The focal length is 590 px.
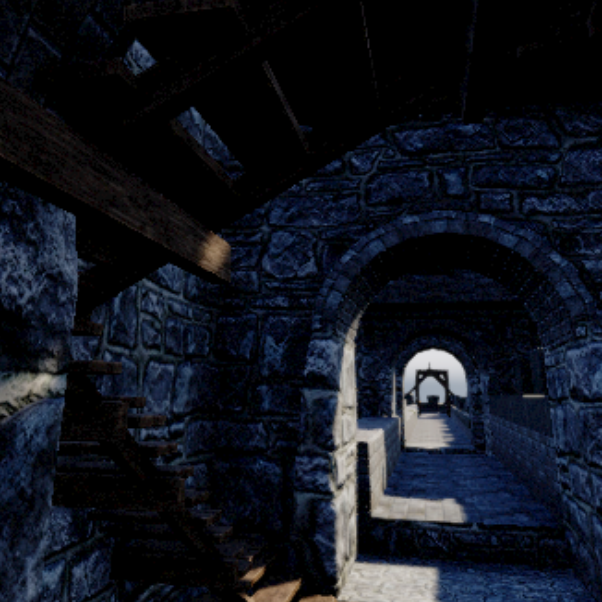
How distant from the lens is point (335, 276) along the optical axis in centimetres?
770

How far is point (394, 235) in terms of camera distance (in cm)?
762

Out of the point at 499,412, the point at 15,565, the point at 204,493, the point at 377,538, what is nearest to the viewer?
the point at 15,565

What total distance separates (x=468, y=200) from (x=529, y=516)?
510 cm

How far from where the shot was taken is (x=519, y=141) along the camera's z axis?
24.8 ft

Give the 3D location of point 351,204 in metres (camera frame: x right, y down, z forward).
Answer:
(0.68, -1.35, 7.89)

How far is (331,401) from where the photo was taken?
742 centimetres

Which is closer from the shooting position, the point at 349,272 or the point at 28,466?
the point at 28,466

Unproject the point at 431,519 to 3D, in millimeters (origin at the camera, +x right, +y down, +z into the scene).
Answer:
(1867, 3035, 9310)

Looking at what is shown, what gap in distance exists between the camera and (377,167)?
25.8 ft

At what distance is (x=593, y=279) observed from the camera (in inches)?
283

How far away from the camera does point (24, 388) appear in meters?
1.72

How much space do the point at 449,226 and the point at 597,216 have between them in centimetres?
176

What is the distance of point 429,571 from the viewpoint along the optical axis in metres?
8.45

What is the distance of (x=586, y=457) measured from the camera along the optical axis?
23.4ft

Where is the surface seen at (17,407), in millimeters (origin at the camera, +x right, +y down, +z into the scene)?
(-784, 277, 1695)

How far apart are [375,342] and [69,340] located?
58.4 ft

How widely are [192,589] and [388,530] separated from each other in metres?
3.14

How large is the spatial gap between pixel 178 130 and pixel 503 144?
6.54 m

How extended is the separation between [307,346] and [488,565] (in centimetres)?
390

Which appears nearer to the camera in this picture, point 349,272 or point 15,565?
point 15,565

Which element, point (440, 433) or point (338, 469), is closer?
point (338, 469)

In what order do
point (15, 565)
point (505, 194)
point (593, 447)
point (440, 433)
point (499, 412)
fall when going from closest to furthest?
point (15, 565) → point (593, 447) → point (505, 194) → point (499, 412) → point (440, 433)
